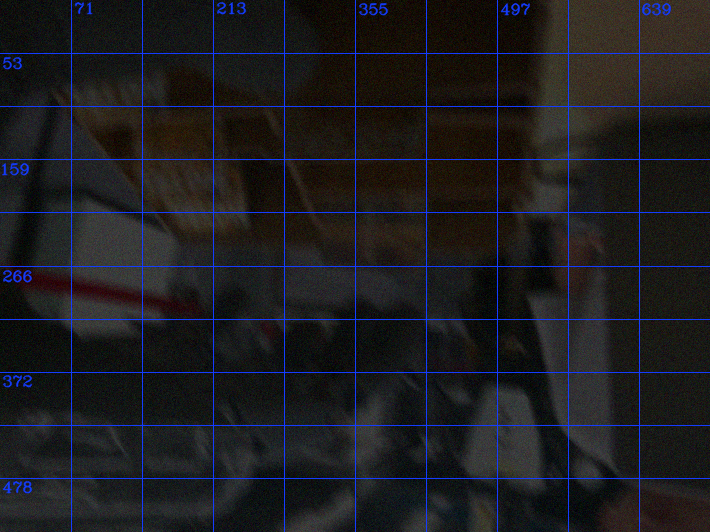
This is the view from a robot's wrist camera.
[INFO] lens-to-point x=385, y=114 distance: 0.175 meters
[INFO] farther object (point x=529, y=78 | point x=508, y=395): point x=508, y=395
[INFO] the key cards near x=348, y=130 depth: 0.171 meters
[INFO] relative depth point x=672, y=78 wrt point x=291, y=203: 0.054 meters
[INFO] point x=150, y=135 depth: 0.228 meters
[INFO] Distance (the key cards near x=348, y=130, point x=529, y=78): 0.062 meters
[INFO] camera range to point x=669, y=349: 0.281 meters
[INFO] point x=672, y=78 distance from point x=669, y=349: 0.170 meters
